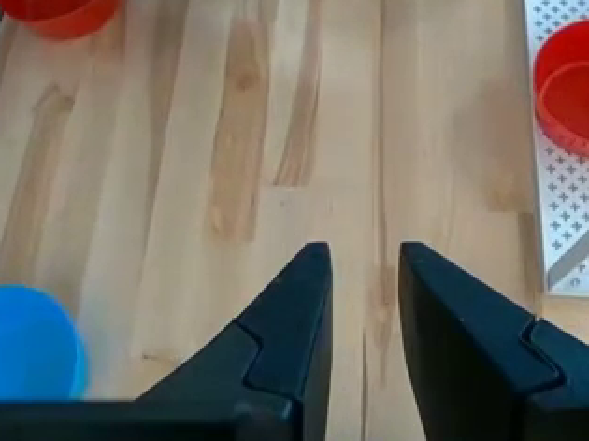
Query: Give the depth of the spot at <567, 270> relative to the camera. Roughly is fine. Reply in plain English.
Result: Close to 16 inches.
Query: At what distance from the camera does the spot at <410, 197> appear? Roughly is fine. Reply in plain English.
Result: Maybe 19 inches.
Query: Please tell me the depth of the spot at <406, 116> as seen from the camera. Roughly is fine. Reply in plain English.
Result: 20 inches, roughly.
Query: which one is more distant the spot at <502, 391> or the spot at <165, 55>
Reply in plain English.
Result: The spot at <165, 55>, it's more distant.
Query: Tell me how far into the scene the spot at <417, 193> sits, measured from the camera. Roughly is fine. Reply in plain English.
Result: About 19 inches.
